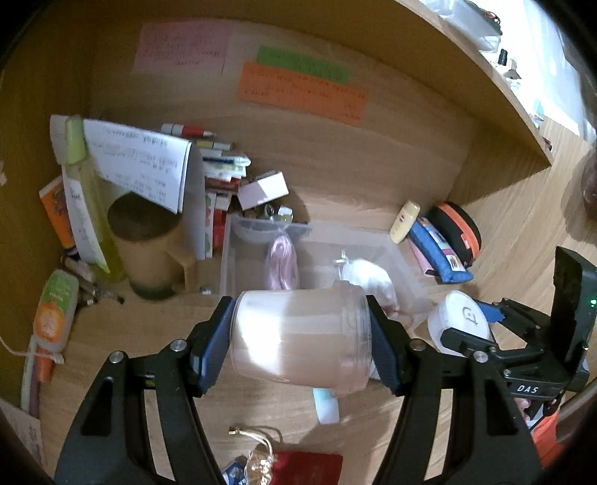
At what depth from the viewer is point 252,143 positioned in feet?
1.09

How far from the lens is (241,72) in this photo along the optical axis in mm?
254

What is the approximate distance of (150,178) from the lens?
0.16m

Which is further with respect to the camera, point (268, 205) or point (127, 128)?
point (268, 205)

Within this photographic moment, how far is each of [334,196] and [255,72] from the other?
26.7cm

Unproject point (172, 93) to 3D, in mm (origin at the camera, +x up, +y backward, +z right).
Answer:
(215, -245, -183)

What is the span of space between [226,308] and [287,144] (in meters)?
0.31

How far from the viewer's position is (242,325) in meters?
0.10

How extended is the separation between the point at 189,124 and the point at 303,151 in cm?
19.0

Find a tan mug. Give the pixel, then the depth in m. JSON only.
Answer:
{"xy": [149, 243], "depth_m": 0.181}

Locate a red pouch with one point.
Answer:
(306, 468)

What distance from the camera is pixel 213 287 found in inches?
11.07

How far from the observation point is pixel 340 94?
12.00 inches

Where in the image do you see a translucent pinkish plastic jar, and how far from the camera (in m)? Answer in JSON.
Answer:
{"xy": [299, 341], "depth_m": 0.091}

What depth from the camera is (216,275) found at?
0.30m

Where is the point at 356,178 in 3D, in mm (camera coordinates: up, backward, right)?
(118, -416, 111)

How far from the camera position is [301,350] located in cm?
8.9

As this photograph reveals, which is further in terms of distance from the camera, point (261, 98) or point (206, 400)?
point (261, 98)

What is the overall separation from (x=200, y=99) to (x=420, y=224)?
0.48 meters

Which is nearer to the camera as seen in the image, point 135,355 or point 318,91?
point 135,355
